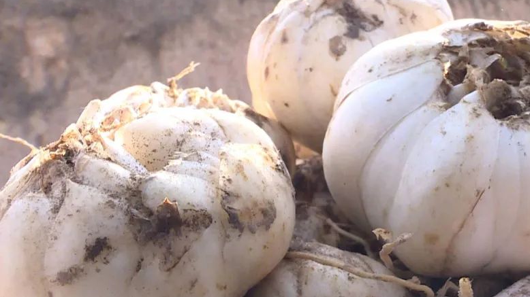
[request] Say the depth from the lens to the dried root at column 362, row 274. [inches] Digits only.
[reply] 7.7
